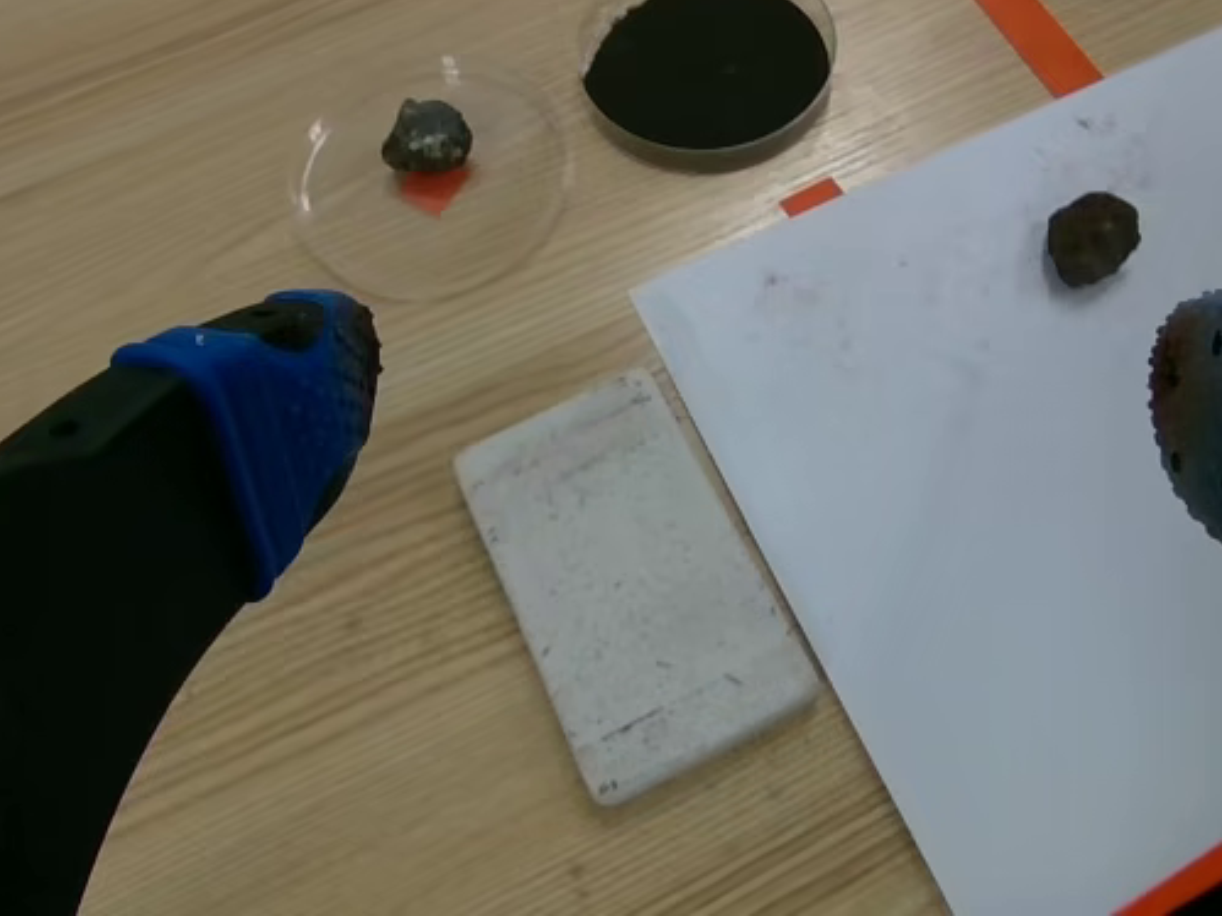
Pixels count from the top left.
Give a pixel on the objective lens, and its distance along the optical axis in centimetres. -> No objective lens in this image
Does this frame include the white paper sheet? -> Yes
